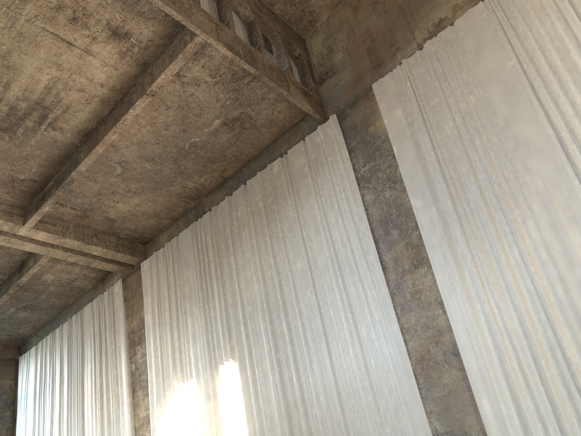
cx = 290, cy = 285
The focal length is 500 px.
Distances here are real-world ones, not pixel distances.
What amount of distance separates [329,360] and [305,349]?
705 mm

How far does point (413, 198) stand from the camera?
922cm

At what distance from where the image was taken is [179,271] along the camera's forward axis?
45.2ft

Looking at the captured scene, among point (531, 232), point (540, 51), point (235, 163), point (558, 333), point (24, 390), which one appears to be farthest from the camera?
point (24, 390)

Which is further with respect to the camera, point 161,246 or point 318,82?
point 161,246

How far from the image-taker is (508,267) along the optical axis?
7.75 meters

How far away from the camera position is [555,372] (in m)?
7.10

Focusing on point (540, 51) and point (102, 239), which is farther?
point (102, 239)

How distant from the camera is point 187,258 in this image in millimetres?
13668

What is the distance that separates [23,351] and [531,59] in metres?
20.3

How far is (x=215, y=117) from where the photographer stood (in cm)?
1138

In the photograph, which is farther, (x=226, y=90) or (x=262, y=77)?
(x=226, y=90)

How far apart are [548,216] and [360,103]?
497 centimetres

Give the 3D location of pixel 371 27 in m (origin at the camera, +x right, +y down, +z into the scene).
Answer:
(1.80, -5.71, 11.04)

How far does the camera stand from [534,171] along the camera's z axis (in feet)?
25.7

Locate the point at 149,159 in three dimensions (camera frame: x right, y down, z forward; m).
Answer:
(-3.45, -3.09, 12.21)

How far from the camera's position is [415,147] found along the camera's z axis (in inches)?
370

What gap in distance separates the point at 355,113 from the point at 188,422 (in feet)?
27.0

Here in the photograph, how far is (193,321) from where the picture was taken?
12911 millimetres

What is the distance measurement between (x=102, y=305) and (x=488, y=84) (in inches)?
510

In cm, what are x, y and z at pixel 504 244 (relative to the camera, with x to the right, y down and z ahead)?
(341, -65, 796)

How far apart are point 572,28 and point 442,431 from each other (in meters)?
6.74

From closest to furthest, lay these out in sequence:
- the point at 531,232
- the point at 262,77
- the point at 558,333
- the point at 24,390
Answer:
1. the point at 558,333
2. the point at 531,232
3. the point at 262,77
4. the point at 24,390
